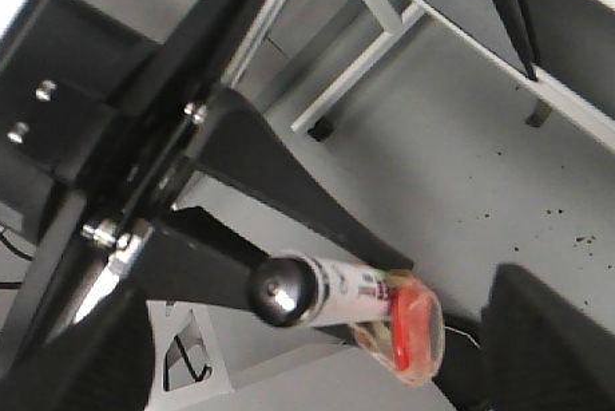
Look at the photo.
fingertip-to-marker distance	4.0 centimetres
